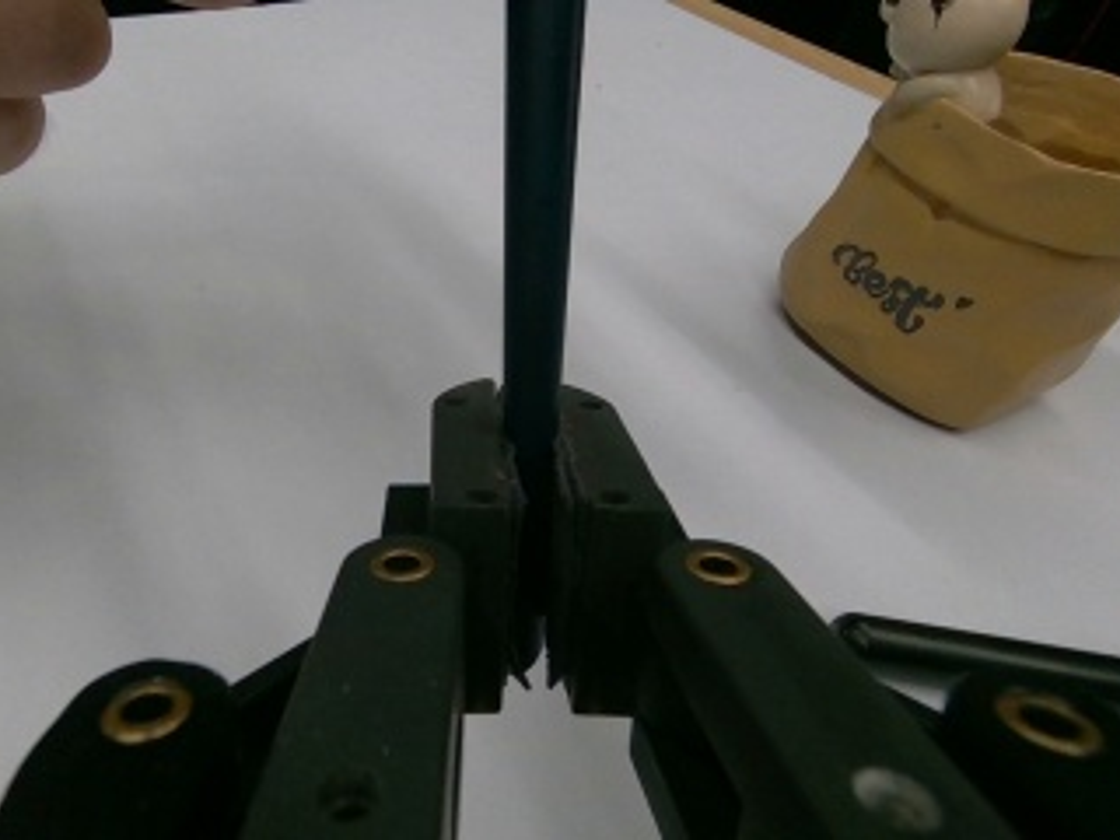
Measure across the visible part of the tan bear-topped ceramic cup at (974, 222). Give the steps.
Real size ≈ 10.0 cm
Opposite edges: (870, 386), (1073, 67)
Apparent size = √((1073 - 870)² + (386 - 67)²) = 378 px
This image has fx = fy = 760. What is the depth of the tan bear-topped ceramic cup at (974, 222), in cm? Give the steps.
Depth = focal length · real size / apparent size = 760 · 10.0 / 378 = 20.1 cm
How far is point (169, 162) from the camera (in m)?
0.287
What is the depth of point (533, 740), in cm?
14.4
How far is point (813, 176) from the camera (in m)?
0.322
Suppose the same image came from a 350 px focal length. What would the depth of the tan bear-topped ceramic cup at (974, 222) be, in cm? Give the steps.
Depth = focal length · real size / apparent size = 350 · 10.0 / 378 = 9.3 cm
